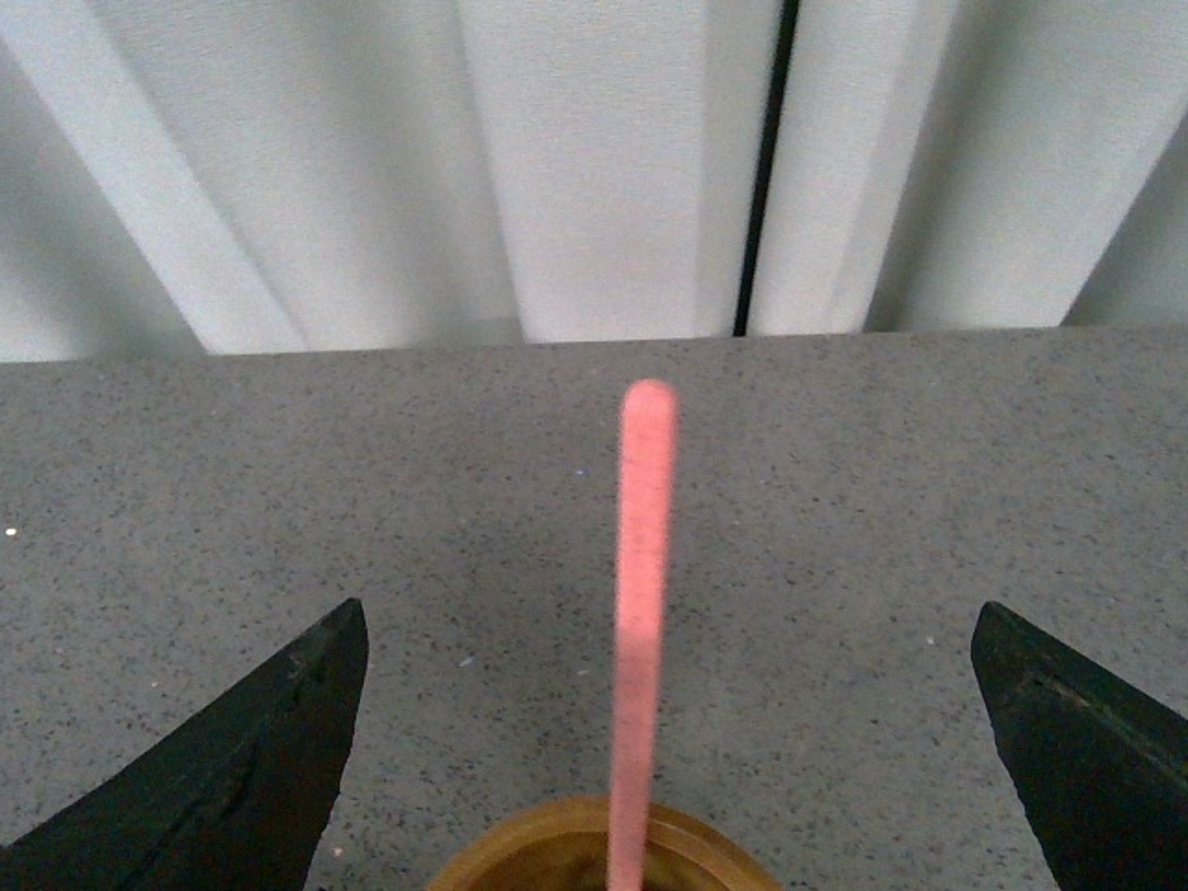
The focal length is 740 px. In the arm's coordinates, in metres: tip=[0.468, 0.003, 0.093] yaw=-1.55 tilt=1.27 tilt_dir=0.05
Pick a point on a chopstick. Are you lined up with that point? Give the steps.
Chopstick: pixel (641, 632)
Spot straight below the gripper: (655, 673)
Gap right in the image ≈ -0.002 m
Gap up in the image ≈ 0.004 m
Image right, in the arm's axes = (cos(yaw), sin(yaw)) = (cos(-1.55), sin(-1.55)) = (0.021, -1.000)
Image up, in the arm's axes = (-sin(yaw), cos(yaw)) = (1.000, 0.021)
Move = gap right × image right + gap up × image up = -0.002 × (0.021, -1.000) + 0.004 × (1.000, 0.021) = (0.004, 0.002) m
New position = tip + move = (0.468, 0.003) + (0.004, 0.002) = (0.472, 0.005) m
Length of the move = √(0.004² + 0.002²) = 0.004 m
Lined up (within 0.02 m)? 0.004 < 0.02, so yes
